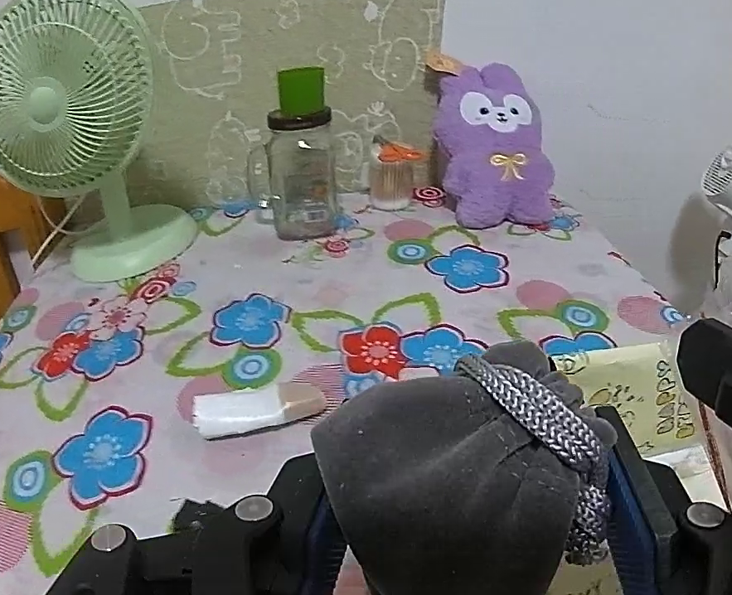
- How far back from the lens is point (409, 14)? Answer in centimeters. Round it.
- 59 cm
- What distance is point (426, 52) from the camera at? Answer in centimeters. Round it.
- 62 cm
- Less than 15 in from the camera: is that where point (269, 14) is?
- No
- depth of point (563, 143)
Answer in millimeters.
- 697 mm
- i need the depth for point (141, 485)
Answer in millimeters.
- 303 mm
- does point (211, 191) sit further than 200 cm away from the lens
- No
